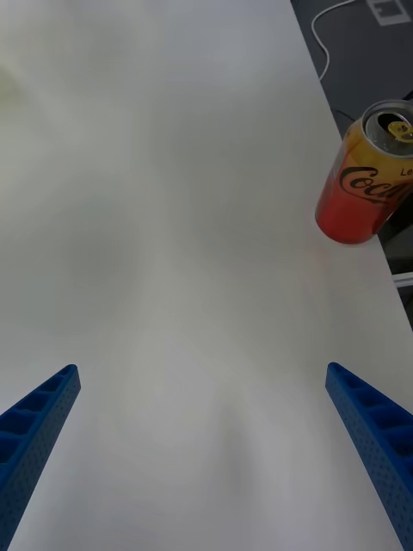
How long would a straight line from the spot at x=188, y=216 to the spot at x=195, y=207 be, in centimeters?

1.4 cm

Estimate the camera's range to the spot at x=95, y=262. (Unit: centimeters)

34.7 cm

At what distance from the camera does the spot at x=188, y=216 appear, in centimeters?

36.2 cm

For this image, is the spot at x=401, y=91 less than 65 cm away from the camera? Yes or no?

no

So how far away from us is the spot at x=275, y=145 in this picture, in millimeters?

393 mm

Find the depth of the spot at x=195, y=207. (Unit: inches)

14.4 in

